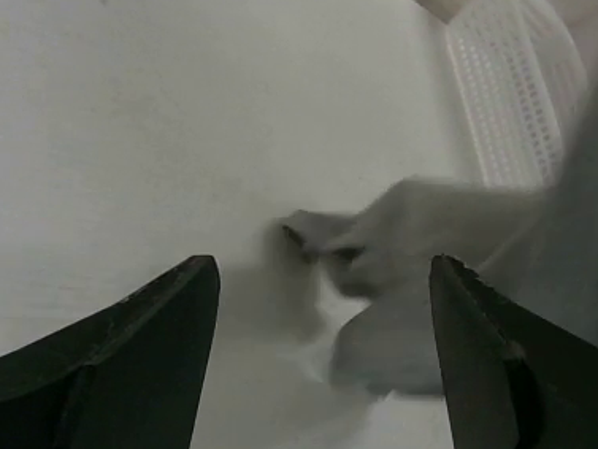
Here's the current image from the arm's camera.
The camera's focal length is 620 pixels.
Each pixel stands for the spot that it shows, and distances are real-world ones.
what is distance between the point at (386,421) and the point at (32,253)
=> 0.262 metres.
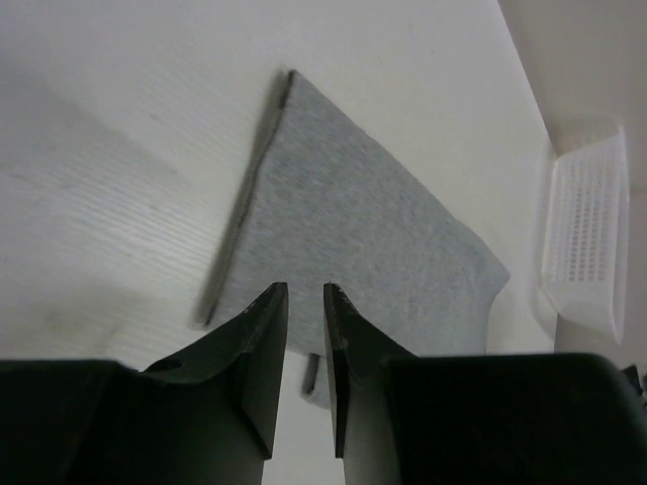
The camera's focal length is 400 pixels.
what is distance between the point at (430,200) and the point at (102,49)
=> 0.291 metres.
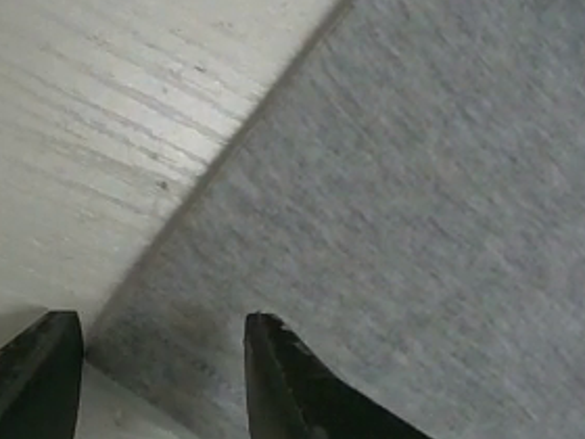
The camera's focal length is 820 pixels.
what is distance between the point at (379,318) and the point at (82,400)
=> 0.067 metres.
